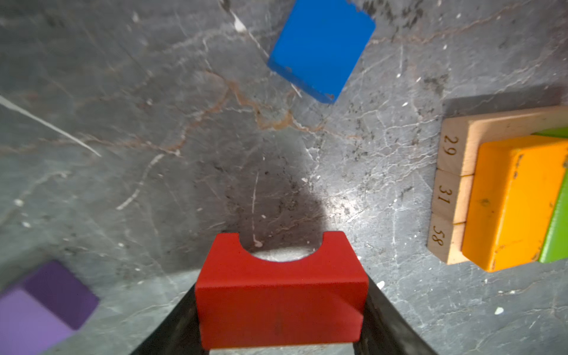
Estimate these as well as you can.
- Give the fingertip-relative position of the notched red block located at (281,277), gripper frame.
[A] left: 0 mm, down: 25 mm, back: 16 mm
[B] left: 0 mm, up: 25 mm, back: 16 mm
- [B] left: 0 mm, up: 25 mm, back: 16 mm
